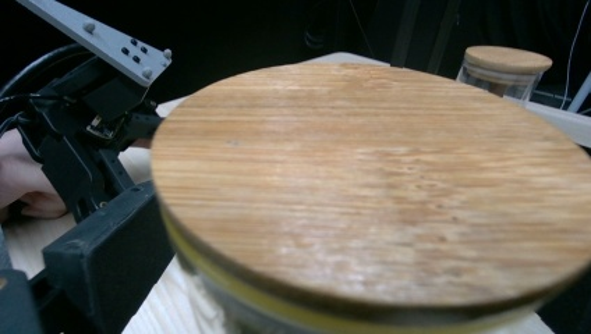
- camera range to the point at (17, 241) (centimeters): 22.3
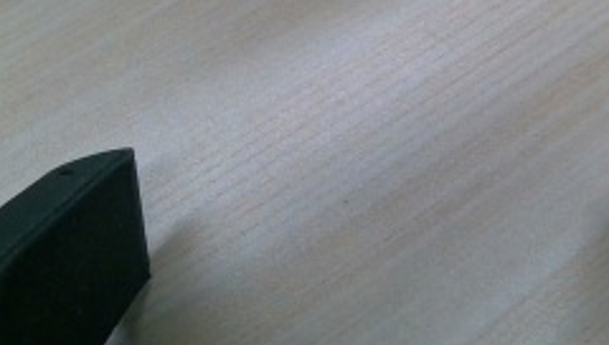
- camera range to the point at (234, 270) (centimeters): 10.2
